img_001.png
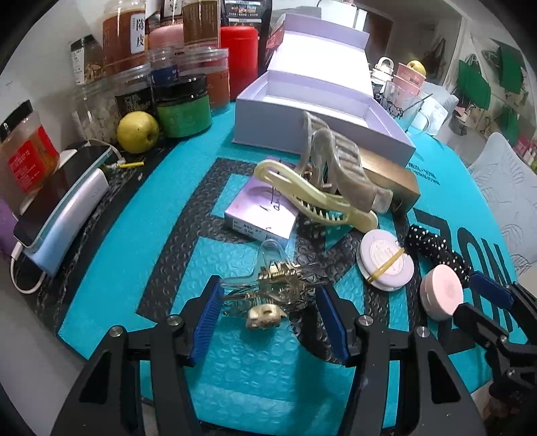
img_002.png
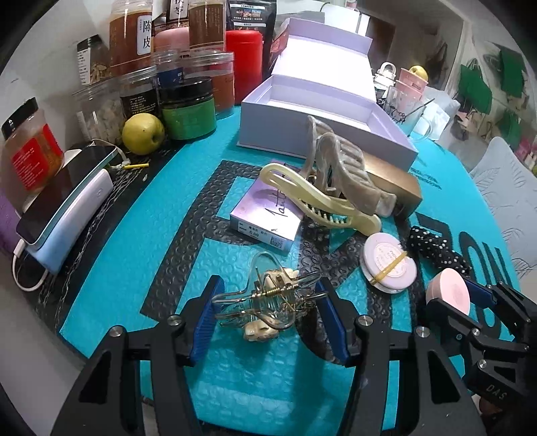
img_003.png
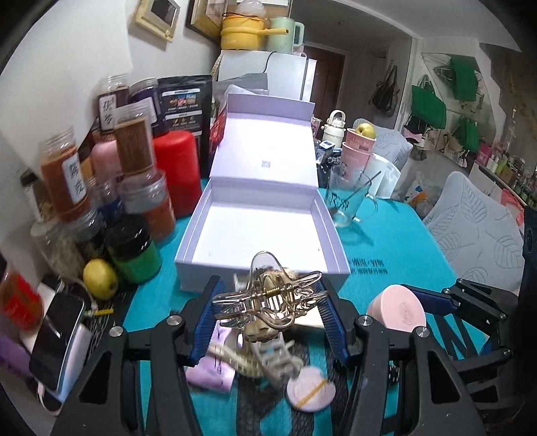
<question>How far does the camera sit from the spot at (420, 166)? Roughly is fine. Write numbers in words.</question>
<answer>One thousand six hundred ninety-nine millimetres.</answer>
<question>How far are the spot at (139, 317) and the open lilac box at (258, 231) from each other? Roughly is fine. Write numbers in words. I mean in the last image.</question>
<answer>Two hundred forty-three millimetres.</answer>
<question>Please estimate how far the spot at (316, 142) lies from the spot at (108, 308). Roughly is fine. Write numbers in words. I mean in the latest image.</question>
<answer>Seven hundred thirty-eight millimetres.</answer>
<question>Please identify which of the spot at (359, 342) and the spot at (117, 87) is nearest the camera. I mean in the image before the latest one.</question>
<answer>The spot at (359, 342).</answer>
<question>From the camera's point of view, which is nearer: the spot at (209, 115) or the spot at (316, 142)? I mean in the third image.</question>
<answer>The spot at (209, 115).</answer>
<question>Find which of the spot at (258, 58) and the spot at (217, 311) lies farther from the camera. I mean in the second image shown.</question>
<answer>The spot at (258, 58).</answer>
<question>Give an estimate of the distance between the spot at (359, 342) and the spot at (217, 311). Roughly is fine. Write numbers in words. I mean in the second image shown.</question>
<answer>Seventy millimetres.</answer>
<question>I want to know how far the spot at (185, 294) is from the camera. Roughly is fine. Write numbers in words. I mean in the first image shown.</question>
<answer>One hundred twenty millimetres.</answer>
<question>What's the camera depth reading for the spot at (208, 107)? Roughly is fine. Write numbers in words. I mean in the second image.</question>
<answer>Two hundred twenty-one millimetres.</answer>
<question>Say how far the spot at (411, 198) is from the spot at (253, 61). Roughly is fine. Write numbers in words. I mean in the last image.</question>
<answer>One thousand nine hundred fifty-four millimetres.</answer>
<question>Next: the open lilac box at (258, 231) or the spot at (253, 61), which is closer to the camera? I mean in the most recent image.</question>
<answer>The open lilac box at (258, 231).</answer>
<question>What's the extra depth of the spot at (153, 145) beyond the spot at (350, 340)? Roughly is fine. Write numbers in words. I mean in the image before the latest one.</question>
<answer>One hundred forty-one millimetres.</answer>
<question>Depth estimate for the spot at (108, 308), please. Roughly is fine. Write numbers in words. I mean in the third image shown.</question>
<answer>Two hundred seven millimetres.</answer>
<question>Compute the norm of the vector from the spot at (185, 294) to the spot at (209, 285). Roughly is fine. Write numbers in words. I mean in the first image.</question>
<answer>Twenty-eight millimetres.</answer>
